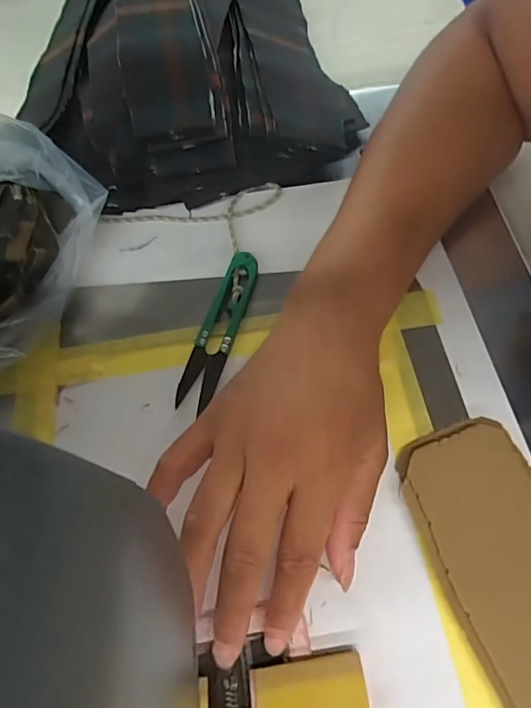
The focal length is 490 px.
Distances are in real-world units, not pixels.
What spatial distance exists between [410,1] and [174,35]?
10.48 inches

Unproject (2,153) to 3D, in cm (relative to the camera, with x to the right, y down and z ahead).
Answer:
(-14.7, -11.2, 27.0)

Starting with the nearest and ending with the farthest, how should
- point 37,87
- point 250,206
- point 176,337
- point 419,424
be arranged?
point 419,424 < point 176,337 < point 250,206 < point 37,87

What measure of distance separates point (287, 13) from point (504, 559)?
454mm

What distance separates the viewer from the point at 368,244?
0.261 m

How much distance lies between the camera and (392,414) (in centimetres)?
27.5

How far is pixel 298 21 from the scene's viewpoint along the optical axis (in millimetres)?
422

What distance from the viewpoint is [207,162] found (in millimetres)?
318

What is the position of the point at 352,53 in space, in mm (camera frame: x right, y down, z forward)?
(78, -271, 423)

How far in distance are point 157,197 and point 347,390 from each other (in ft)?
0.646

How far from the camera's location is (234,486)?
0.707 ft

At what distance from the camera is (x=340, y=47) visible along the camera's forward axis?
42.6cm

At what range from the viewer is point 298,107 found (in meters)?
0.342

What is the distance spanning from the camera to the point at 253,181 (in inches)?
13.43

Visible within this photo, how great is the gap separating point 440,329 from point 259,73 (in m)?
0.225

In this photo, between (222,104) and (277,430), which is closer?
(277,430)

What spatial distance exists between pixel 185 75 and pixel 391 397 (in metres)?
0.258

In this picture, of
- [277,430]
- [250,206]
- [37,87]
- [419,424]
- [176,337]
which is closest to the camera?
[277,430]

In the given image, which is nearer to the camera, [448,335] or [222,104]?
[448,335]

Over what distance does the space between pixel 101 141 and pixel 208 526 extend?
271 millimetres

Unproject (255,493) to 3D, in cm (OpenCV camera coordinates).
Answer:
(-0.4, 5.9, 21.5)

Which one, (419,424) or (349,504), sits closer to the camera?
(349,504)

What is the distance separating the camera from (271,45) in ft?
1.216
